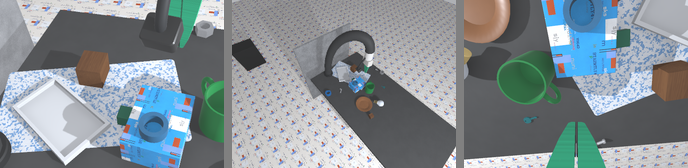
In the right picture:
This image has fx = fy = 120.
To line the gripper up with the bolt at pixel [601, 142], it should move 2.8 inches to the right and 9.1 inches down.
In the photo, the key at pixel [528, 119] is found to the left of the gripper.
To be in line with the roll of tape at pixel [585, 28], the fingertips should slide 0.4 inches to the right.
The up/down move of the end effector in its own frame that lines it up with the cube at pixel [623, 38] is 2.1 inches up.
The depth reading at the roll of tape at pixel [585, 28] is 6.0 inches.
